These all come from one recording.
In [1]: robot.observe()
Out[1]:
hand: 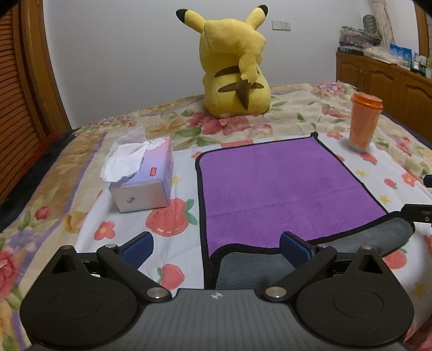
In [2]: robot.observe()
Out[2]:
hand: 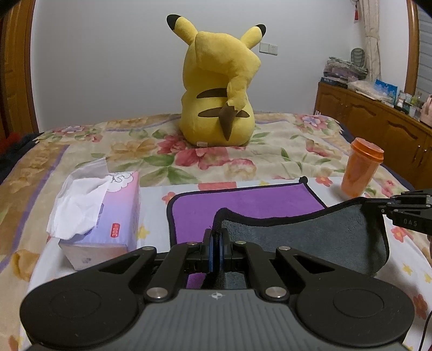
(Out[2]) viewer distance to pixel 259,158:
22.1 in
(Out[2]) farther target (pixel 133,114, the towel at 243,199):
pixel 133,114
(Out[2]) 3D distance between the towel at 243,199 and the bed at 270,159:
9.7 in
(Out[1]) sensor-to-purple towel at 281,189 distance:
12.6 in
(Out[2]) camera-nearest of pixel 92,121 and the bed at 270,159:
the bed at 270,159
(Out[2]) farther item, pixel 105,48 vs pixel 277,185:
pixel 105,48
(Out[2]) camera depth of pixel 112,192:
9.9 in
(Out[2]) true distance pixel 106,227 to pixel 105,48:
59.4 in
